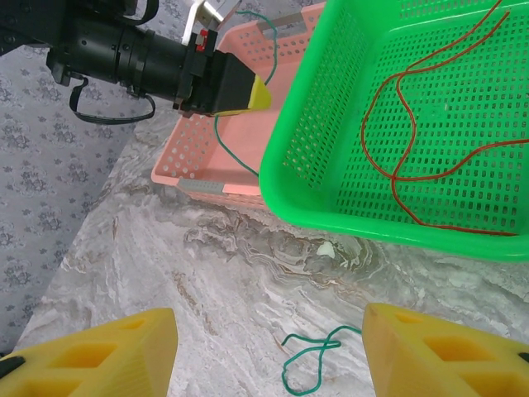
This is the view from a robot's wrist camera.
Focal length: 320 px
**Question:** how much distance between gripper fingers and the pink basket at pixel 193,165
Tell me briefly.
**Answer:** roughly 42.8 centimetres

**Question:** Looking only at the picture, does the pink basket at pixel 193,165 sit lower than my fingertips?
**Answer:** No.

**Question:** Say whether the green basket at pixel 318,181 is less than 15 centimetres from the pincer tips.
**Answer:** no

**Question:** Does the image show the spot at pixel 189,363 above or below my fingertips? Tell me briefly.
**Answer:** In the image, the spot at pixel 189,363 is below the fingertips.

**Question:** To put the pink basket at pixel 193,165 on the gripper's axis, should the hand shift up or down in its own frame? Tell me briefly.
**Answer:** It's down.

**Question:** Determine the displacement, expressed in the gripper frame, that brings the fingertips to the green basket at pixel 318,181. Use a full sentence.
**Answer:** The gripper should go 6.4 centimetres to the right, 7.5 centimetres down and 29.0 centimetres forward.

